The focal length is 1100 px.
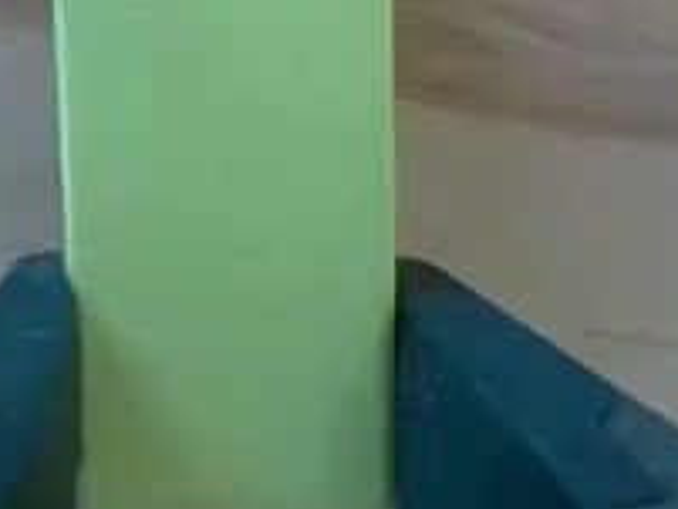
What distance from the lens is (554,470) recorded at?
0.073m

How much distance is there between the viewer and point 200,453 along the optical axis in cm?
9.7

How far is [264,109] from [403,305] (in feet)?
0.068

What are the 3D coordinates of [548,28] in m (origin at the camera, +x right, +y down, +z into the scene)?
(0.018, -0.021, 0.102)

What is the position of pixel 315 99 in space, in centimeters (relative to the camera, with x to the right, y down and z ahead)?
(-0.2, -1.3, 9.2)

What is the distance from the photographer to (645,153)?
0.105 m

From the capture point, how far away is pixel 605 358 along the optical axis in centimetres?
11.0

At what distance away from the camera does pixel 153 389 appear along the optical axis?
0.096m

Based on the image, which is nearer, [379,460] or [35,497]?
[35,497]

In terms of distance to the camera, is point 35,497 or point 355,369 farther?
point 355,369

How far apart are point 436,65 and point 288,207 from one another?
21 mm

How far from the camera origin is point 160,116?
0.298 ft

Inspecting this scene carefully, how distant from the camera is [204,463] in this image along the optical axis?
9.8 cm

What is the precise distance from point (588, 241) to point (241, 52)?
0.125 ft

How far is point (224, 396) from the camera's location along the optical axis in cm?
9.6

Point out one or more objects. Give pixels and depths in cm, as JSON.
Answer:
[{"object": "light green rectangular wooden block", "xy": [224, 170], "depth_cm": 9.2}]

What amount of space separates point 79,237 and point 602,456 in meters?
0.044
